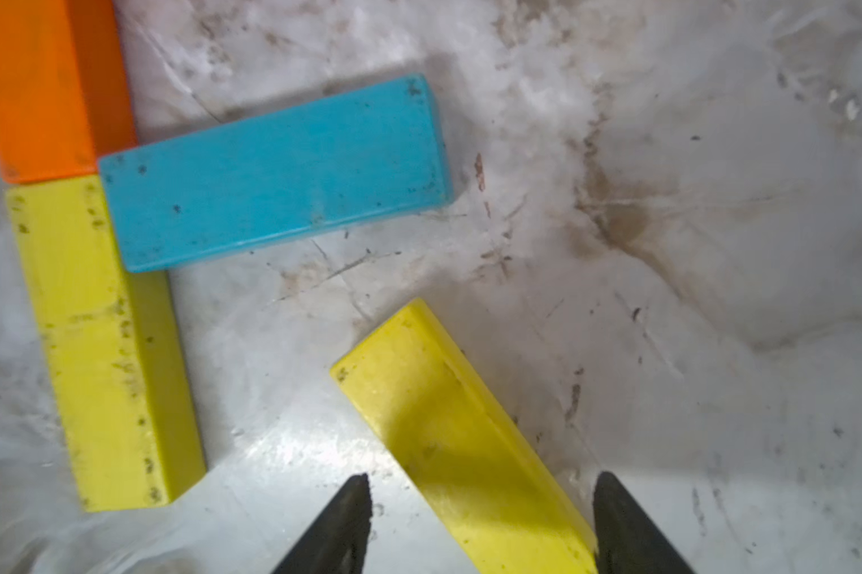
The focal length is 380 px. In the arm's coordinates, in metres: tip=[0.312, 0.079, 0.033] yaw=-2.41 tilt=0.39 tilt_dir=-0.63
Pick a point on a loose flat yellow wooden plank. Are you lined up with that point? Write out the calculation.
Loose flat yellow wooden plank: at (460, 447)
Spot straight below the gripper: (487, 482)
Offset right in the image ≈ -0.007 m
Offset up in the image ≈ 0.009 m
Image right, in the arm's axes = (cos(yaw), sin(yaw)) = (cos(-2.41), sin(-2.41)) = (-0.744, -0.668)
Image up, in the arm's axes = (-sin(yaw), cos(yaw)) = (0.668, -0.744)
Move = offset right · image right + offset up · image up = -0.007 · (-0.744, -0.668) + 0.009 · (0.668, -0.744) = (0.011, -0.002) m
Goal = tip + move = (0.312, 0.079) + (0.011, -0.002) = (0.323, 0.077) m
Distance to move = √(0.011² + (-0.002)²) = 0.011 m
Lined up (within 0.02 m)? 0.011 < 0.02, so yes
